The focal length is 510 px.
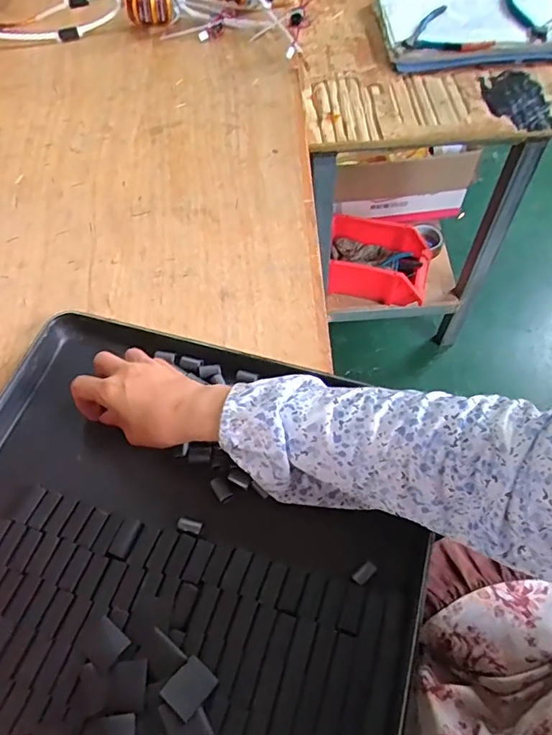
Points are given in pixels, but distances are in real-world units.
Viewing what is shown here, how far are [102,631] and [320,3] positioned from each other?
1.099 meters

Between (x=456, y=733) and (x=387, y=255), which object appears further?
(x=387, y=255)

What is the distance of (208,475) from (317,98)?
0.671 m

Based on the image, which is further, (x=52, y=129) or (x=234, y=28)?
(x=234, y=28)

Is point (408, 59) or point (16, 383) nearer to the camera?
point (16, 383)

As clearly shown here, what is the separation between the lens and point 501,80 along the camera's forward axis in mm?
821

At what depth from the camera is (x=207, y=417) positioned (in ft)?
1.270

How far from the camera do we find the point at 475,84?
2.706 feet

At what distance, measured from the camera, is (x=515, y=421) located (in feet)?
1.067

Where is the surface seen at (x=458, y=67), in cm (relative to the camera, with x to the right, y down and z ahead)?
(30.2, -49.8, 84.5)

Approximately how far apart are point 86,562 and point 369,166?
108.6 centimetres

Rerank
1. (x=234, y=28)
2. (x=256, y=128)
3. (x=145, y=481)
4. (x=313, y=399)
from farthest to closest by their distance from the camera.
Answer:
1. (x=234, y=28)
2. (x=256, y=128)
3. (x=145, y=481)
4. (x=313, y=399)

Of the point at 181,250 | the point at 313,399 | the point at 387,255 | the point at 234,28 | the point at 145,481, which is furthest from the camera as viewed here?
the point at 387,255

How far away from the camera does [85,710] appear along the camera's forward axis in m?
0.348

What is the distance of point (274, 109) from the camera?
71.6 centimetres

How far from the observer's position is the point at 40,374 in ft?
1.637

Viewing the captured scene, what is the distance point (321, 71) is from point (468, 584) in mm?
808

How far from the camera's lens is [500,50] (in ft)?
2.702

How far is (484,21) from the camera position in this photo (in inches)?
33.62

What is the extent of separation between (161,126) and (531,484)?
0.655 metres

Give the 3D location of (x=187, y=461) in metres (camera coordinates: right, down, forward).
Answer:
(-0.077, 0.081, 0.443)

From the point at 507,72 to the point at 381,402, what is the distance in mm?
747

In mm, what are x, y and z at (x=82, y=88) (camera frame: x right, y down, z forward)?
(-291, -420, 767)
